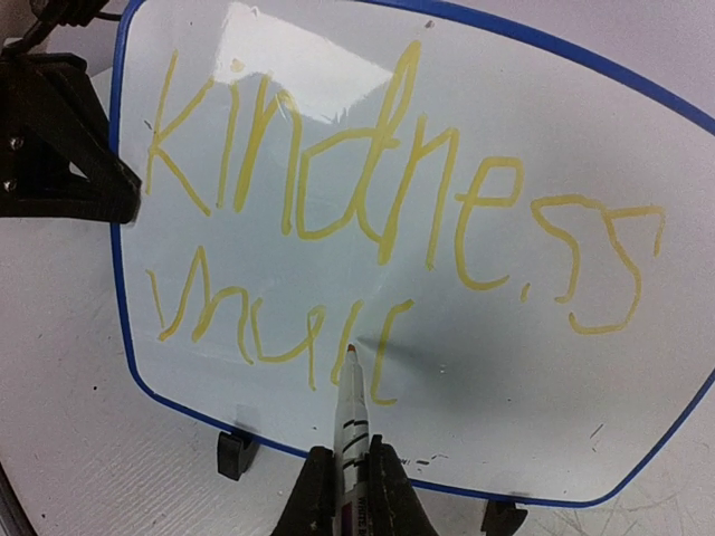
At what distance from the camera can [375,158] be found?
0.118 meters

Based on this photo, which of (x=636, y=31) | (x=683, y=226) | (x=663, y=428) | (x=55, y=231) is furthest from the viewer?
(x=55, y=231)

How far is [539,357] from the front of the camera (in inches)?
5.37

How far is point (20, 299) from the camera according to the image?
242 millimetres

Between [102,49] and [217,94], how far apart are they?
0.532 m

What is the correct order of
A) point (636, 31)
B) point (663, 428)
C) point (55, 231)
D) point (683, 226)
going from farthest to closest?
1. point (55, 231)
2. point (663, 428)
3. point (683, 226)
4. point (636, 31)

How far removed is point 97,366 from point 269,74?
22.8cm

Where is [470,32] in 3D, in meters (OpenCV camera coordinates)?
(0.036, -0.070, 0.095)

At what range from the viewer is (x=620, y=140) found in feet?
0.320

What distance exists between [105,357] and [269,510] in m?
0.152

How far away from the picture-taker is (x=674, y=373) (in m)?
0.125

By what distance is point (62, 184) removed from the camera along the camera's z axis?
0.472 ft

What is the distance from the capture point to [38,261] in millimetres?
263

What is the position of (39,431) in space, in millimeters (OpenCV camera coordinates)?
(-215, 113, 191)

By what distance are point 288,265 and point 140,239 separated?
0.228ft

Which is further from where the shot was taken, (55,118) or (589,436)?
(589,436)

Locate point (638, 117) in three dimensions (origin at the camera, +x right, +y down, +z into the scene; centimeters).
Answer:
(9.3, -4.8, 9.3)

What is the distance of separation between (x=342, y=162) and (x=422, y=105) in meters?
0.032

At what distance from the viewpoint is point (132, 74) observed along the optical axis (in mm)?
119

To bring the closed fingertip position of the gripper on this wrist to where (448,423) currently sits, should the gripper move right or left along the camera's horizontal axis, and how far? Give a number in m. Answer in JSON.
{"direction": "right", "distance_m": 0.042}

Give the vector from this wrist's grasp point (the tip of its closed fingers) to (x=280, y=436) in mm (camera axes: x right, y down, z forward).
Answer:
(-38, 35, 92)

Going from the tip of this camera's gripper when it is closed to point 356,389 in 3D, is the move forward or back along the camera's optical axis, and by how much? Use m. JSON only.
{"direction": "forward", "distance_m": 0.025}

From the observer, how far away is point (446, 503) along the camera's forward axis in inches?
7.80

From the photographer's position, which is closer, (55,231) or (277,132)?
(277,132)

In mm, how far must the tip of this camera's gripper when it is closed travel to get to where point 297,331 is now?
69

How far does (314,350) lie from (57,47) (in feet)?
1.863

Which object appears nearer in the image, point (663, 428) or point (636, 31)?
point (636, 31)
